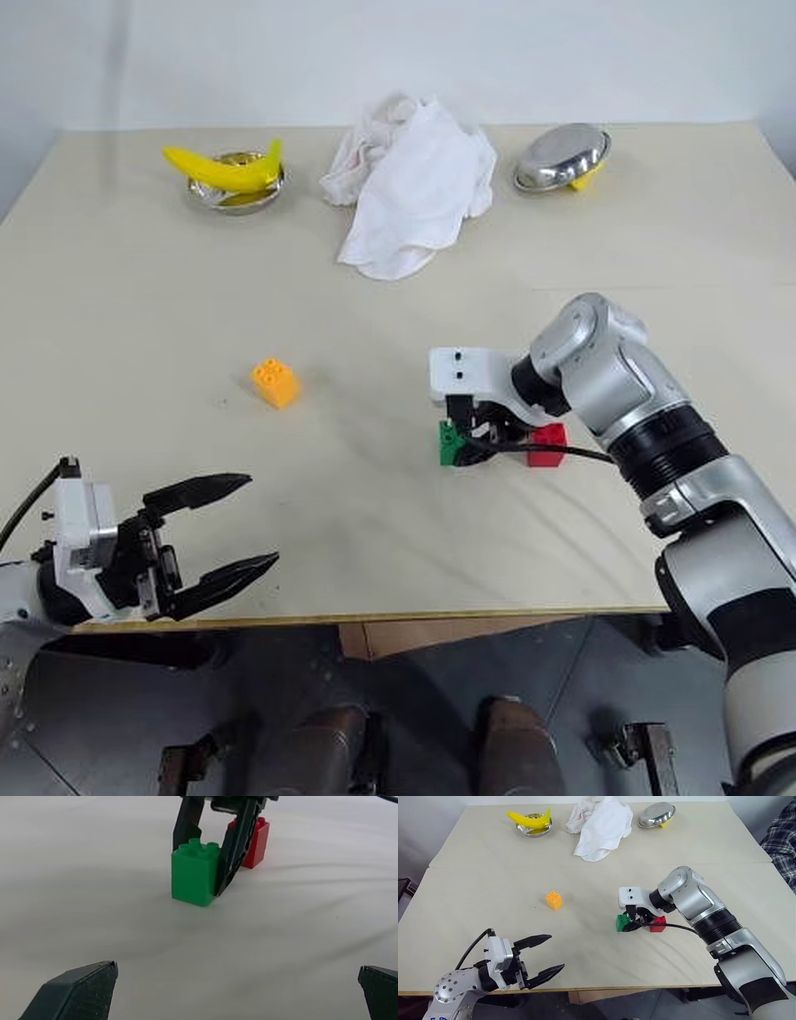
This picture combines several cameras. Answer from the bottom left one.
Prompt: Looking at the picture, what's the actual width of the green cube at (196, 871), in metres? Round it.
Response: 0.03 metres

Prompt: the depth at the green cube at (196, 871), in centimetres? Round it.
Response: 27 centimetres

